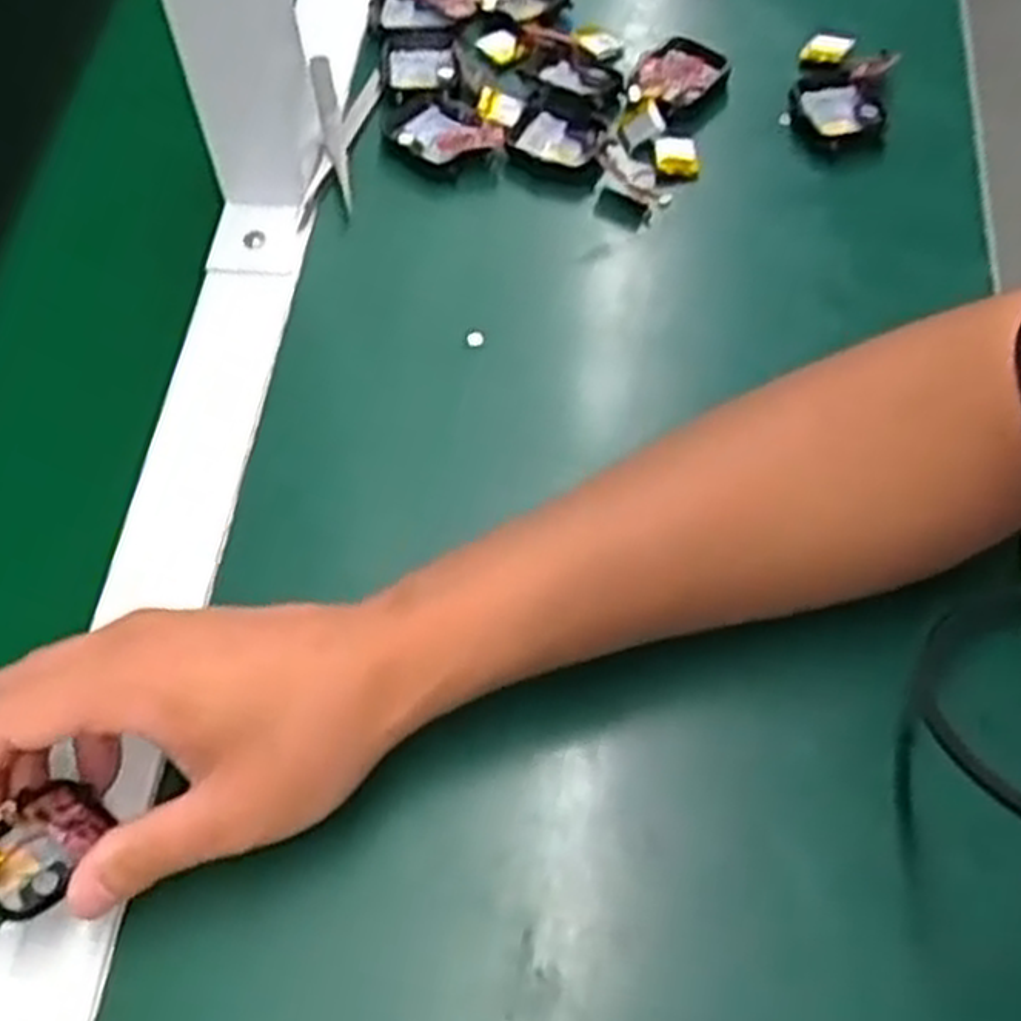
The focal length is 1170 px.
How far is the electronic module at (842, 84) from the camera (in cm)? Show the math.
Opposite edges: (851, 36), (828, 151)
Real size ≈ 5.5 cm
Size in the image = √((851 - 828)² + (151 - 36)²) = 117 px
Depth = focal length · real size / size in the image = 1170 · 5.5 / 117 = 55.0 cm
